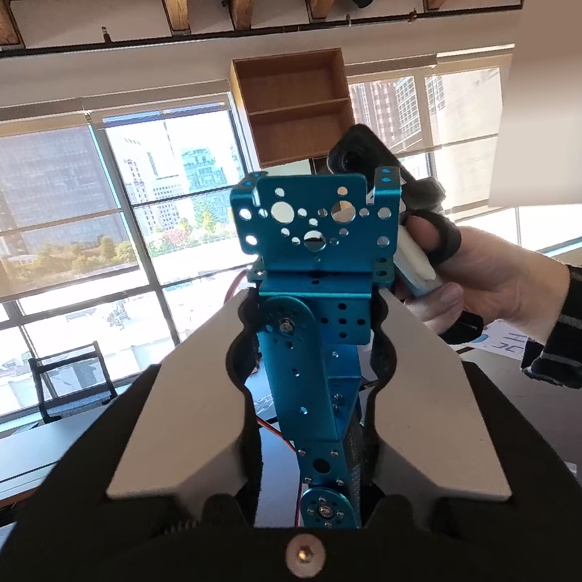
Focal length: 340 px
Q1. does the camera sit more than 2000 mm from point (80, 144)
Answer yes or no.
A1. Yes.

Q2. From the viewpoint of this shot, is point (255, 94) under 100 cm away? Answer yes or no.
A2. No.

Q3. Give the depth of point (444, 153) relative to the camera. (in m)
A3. 4.073 m from the camera.

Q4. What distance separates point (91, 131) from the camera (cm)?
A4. That's 325.6 cm.

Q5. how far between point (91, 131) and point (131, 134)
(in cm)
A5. Approximately 31.2 cm.

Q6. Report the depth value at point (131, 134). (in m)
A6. The camera is 3.351 m from point (131, 134).

